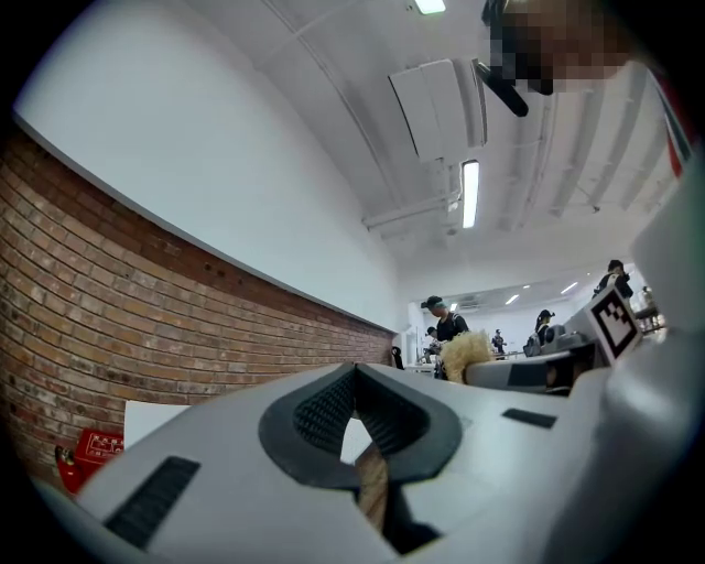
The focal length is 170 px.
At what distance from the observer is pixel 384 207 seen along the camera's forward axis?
2557 mm

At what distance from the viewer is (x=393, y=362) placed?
302.1 centimetres

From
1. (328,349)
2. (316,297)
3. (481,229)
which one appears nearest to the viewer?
(316,297)

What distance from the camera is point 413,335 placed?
152.76 inches

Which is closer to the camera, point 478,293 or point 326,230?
point 326,230

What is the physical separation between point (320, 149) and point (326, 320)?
6.005 feet

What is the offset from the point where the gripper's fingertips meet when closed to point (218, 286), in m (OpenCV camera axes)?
(-0.700, -0.027, 0.618)

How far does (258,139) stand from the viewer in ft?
2.752

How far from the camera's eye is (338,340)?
5.321 ft

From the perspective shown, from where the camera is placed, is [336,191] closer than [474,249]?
Yes

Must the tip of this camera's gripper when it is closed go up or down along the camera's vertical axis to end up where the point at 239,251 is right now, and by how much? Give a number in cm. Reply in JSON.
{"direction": "up", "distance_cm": 20.4}

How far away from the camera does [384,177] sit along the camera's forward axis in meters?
1.987

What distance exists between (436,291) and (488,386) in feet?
11.796

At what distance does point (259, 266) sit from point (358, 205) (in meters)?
1.884

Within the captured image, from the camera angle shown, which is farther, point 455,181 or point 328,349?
point 455,181

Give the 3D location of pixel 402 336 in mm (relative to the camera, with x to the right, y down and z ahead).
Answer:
(1039, 1131, 3268)

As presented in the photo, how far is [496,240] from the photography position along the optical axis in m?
2.941

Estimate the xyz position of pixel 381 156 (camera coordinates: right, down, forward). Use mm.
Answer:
(387, -1648, 1875)

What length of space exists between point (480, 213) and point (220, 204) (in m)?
3.774

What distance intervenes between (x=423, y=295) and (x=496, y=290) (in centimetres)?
153.0

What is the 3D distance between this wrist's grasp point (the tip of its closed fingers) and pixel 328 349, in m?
1.481

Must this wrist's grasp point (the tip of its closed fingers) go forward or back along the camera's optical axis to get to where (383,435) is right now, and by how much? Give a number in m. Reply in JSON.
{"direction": "back", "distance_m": 0.038}

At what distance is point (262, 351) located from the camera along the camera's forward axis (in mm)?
890

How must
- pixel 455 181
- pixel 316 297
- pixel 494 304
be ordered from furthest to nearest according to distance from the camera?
1. pixel 494 304
2. pixel 455 181
3. pixel 316 297

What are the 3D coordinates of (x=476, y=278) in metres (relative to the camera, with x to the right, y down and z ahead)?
(2.552, -0.077, 2.966)

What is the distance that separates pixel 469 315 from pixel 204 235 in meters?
5.544

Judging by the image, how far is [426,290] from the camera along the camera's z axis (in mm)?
3399
